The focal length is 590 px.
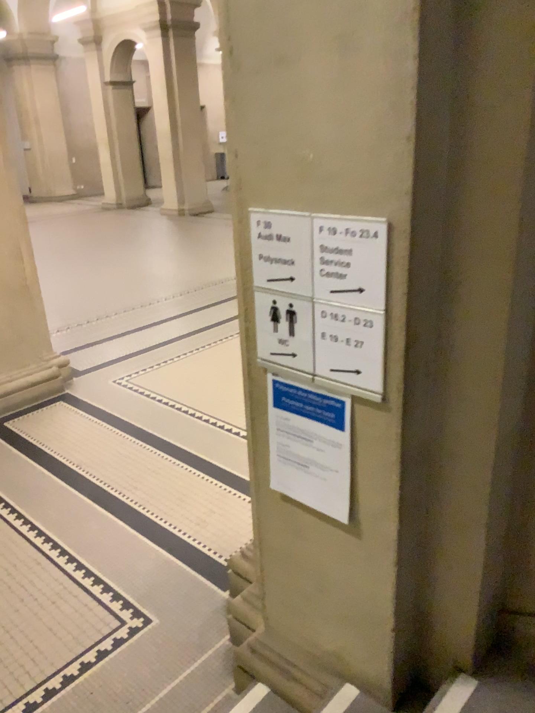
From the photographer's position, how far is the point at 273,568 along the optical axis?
202 cm

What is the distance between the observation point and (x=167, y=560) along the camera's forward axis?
2.97 metres

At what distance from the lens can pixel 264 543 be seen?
6.59 ft

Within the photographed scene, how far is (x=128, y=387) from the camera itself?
4910 mm

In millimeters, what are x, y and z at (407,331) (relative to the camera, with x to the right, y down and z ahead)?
(332, -41, 1392)

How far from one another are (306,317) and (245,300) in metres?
0.30

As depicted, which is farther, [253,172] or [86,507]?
[86,507]

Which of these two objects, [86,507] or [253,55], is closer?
[253,55]

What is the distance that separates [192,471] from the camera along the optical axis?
12.2 feet

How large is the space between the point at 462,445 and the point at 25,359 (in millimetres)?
4028

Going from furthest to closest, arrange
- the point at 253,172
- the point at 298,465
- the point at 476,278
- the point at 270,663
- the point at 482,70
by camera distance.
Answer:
the point at 270,663 → the point at 298,465 → the point at 253,172 → the point at 476,278 → the point at 482,70

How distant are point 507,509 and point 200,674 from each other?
4.63 ft

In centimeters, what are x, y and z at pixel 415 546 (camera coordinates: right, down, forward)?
(43, 57, 170)

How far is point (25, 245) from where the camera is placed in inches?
181

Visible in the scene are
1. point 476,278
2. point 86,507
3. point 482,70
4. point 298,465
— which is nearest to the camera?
point 482,70

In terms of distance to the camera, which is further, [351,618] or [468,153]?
[351,618]

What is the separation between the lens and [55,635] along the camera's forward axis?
8.37ft

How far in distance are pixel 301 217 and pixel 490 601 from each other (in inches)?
50.3

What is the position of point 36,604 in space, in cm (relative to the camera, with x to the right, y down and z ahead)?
(-107, 119, 273)

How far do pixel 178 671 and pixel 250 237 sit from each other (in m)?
1.78

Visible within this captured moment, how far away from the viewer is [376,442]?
1541 mm

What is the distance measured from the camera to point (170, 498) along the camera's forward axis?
3445mm

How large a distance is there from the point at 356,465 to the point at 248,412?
0.50 metres
